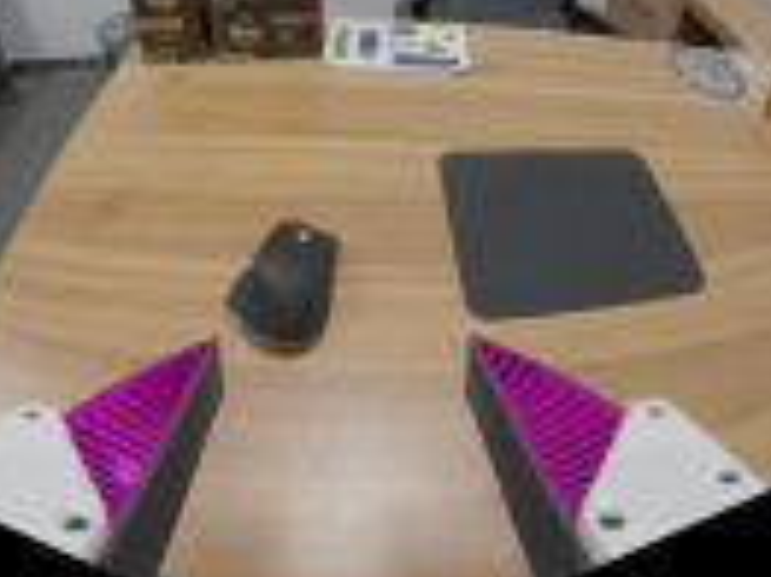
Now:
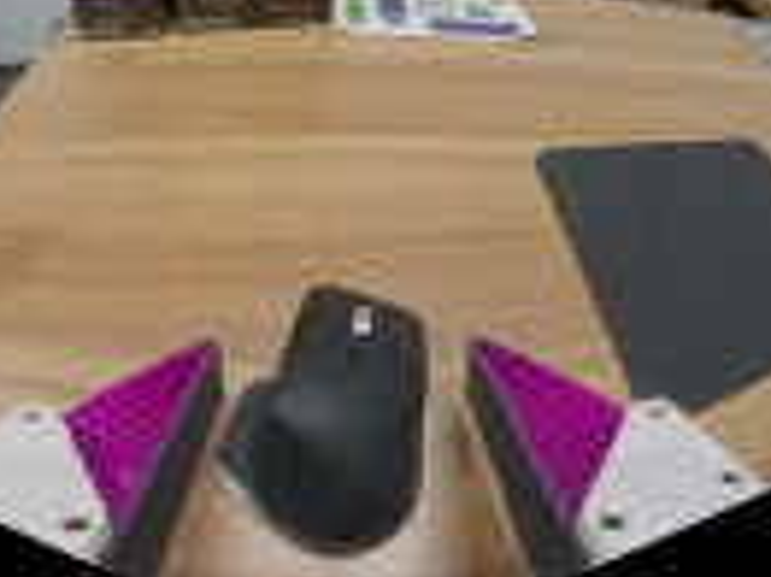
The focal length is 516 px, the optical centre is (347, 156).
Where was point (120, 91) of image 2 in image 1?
[175, 103]
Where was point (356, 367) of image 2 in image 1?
[294, 254]
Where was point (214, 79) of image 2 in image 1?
[238, 97]
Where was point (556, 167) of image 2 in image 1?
[452, 165]
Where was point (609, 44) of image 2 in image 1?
[533, 73]
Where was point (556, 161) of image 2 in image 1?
[453, 161]
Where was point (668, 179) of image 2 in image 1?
[536, 175]
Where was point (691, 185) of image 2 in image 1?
[556, 180]
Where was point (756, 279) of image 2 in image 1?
[589, 247]
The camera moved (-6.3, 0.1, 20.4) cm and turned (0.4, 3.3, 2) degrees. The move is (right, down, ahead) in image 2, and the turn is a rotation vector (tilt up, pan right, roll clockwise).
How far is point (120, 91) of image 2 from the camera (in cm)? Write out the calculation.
Same point in image 1: (175, 103)
Lens distortion: too large to triangulate
Depth by eye ~ 39.2 cm
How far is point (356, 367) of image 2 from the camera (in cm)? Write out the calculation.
Same point in image 1: (294, 254)
Lens distortion: too large to triangulate
Depth by eye ~ 18.0 cm
